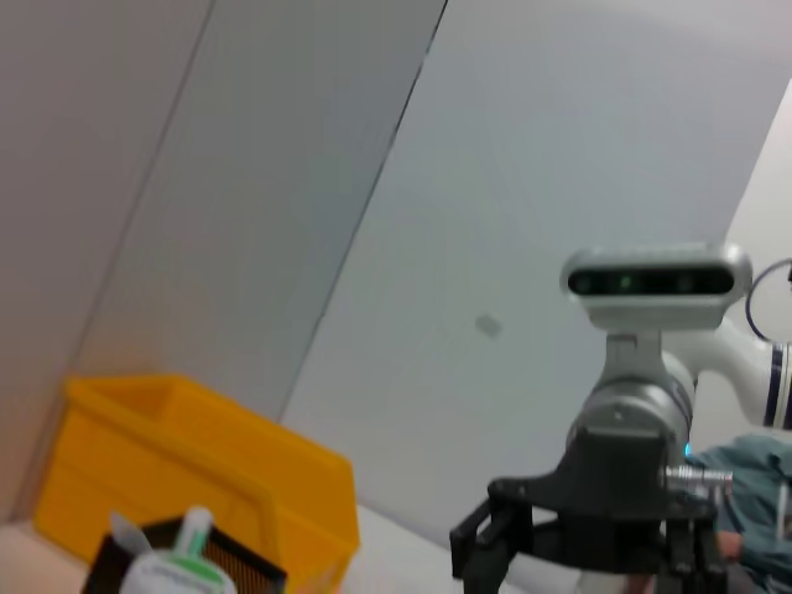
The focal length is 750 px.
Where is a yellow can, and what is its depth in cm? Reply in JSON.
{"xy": [186, 458], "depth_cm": 51.4}
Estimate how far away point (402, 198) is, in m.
0.929
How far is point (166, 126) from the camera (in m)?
0.549
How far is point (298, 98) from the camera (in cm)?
69.7
